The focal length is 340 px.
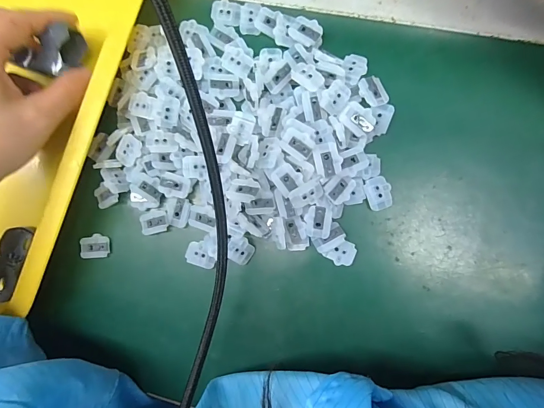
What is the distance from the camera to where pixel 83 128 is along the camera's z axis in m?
0.224

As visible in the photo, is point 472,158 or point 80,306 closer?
point 472,158

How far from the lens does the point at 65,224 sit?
10.14 inches

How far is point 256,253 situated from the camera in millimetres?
241

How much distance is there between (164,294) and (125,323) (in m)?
0.036

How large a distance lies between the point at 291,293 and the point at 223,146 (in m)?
0.112

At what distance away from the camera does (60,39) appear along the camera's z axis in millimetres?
224

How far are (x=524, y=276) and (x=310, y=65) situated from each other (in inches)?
7.68

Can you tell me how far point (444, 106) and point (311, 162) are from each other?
0.100 m

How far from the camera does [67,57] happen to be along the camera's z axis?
23.6cm

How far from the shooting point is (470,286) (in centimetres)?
22.4

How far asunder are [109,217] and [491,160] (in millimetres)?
275

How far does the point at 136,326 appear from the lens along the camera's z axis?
252mm

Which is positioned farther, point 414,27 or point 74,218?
point 74,218

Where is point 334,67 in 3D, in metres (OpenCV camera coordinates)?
(0.041, -0.090, 0.223)

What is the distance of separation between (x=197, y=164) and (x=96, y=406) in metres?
0.164

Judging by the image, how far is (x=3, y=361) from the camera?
0.199m

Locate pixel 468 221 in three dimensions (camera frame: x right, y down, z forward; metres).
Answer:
(0.129, 0.012, 0.222)

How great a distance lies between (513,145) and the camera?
0.225 metres

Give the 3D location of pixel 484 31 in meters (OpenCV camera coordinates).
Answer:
(0.142, -0.115, 0.225)
